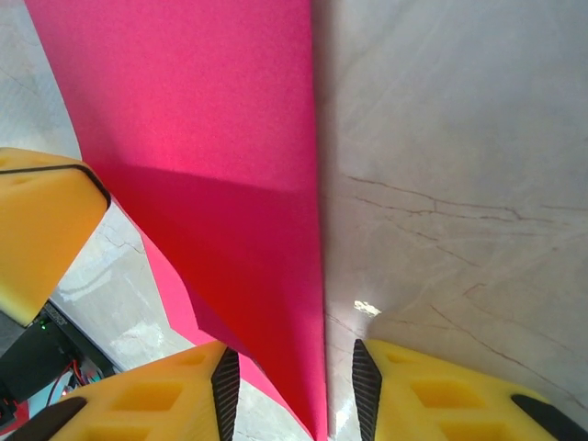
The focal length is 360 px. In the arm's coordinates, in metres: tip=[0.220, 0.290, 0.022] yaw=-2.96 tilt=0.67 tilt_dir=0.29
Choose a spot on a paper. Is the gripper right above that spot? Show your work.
Paper: at (188, 94)
Spot straight below the gripper: (320, 331)
Gap right in the picture ≈ -0.037 m
Gap up in the picture ≈ 0.061 m
Picture right, in the arm's axes = (cos(yaw), sin(yaw)) = (cos(-2.96), sin(-2.96)) = (-0.984, -0.181)
Picture up, in the arm's axes = (-sin(yaw), cos(yaw)) = (0.181, -0.984)
Move = gap right * picture right + gap up * picture up = -0.037 * (-0.984, -0.181) + 0.061 * (0.181, -0.984) = (0.047, -0.053) m
Target = tip + move = (0.220, 0.290) + (0.047, -0.053) = (0.267, 0.237) m
Length of the move = sqrt(0.047^2 + (-0.053)^2) = 0.071 m
Lined up (within 0.02 m)? 0.071 >= 0.02, so no
